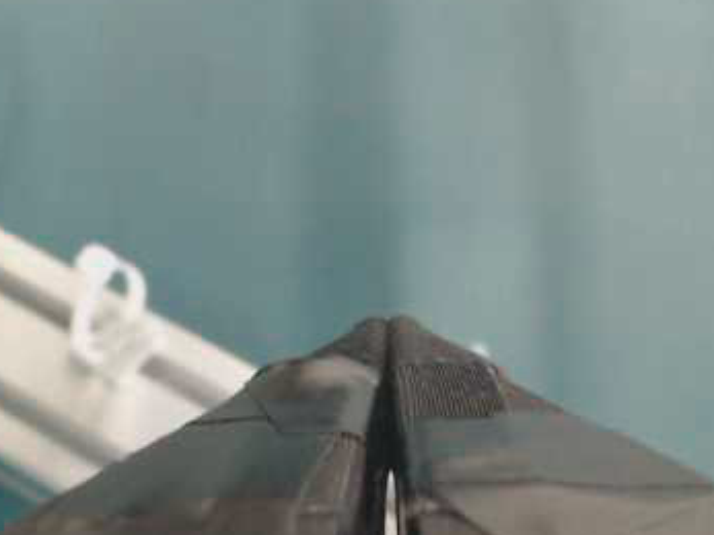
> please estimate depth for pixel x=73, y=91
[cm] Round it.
46 centimeters
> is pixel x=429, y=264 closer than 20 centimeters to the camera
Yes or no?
No
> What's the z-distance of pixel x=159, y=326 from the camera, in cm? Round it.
37 centimeters
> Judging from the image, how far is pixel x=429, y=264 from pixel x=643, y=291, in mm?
70 millimeters
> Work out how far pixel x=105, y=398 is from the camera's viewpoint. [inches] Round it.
14 inches
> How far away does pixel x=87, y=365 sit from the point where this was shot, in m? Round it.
0.37 meters
